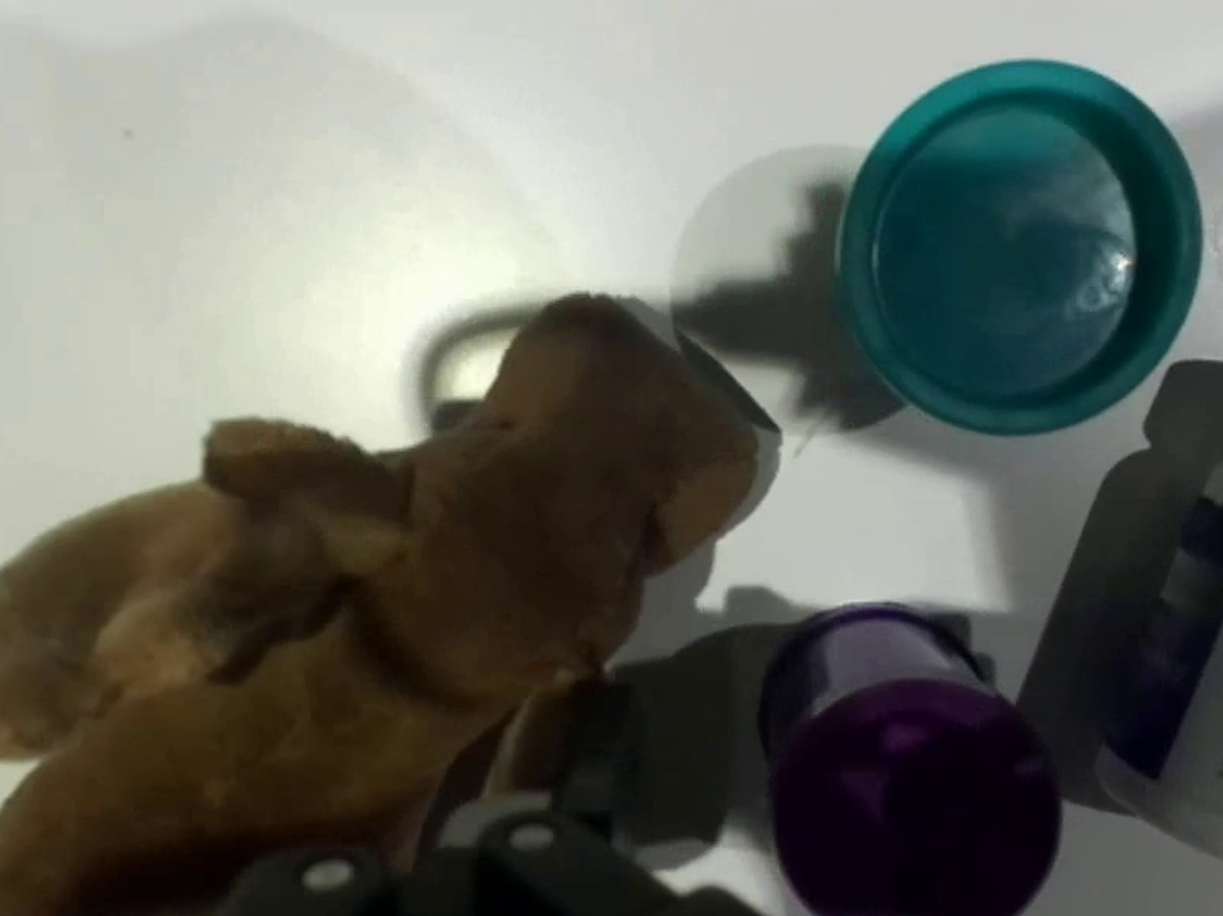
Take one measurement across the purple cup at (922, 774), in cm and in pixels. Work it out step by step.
Real size ≈ 4.3 cm
Endpoints: (771, 795), (1049, 758)
Size in the image = sqrt((1049 - 771)^2 + (795 - 758)^2) = 280 px
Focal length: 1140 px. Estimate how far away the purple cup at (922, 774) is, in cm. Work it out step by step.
Distance = focal length * real size / size in the image = 1140 * 4.3 / 280 = 17.5 cm
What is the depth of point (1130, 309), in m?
0.162
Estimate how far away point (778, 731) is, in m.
0.200
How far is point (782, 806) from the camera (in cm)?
17.5
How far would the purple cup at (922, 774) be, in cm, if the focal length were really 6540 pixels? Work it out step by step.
Distance = focal length * real size / size in the image = 6540 * 4.3 / 280 = 100.4 cm
